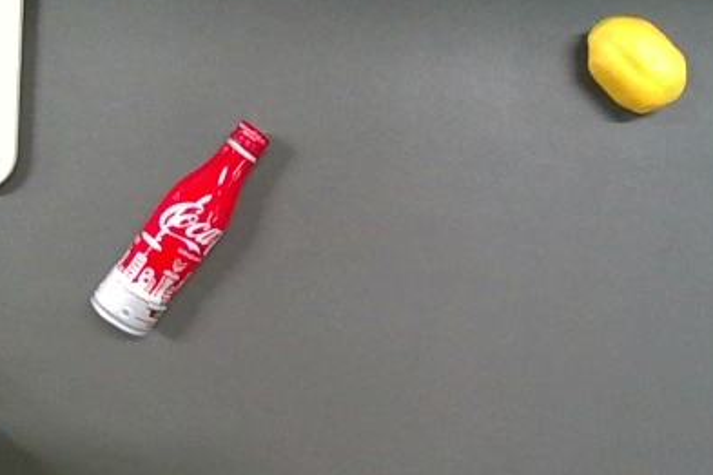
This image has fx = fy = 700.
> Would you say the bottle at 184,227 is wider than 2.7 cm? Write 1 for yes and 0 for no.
1
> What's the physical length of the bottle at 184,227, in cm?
18.7
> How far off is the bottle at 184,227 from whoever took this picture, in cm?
52.5
